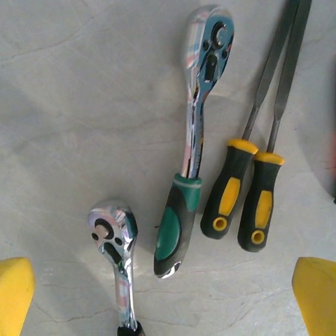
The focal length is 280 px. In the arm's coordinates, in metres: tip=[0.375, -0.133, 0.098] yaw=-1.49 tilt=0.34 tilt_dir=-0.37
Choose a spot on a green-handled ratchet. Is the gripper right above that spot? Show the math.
Green-handled ratchet: pixel (192, 140)
Spot straight below the gripper: (143, 207)
Offset right in the picture ≈ 0.026 m
Offset up in the picture ≈ 0.041 m
Picture right, in the arm's axes = (cos(yaw), sin(yaw)) = (cos(-1.49), sin(-1.49)) = (0.081, -0.997)
Picture up, in the arm's axes = (-sin(yaw), cos(yaw)) = (0.997, 0.081)
Move = offset right * picture right + offset up * picture up = 0.026 * (0.081, -0.997) + 0.041 * (0.997, 0.081) = (0.043, -0.023) m
Goal = tip + move = (0.375, -0.133) + (0.043, -0.023) = (0.418, -0.156) m
Distance to move = sqrt(0.043^2 + (-0.023)^2) = 0.049 m
Lined up (within 0.02 m)? 0.049 >= 0.02, so no
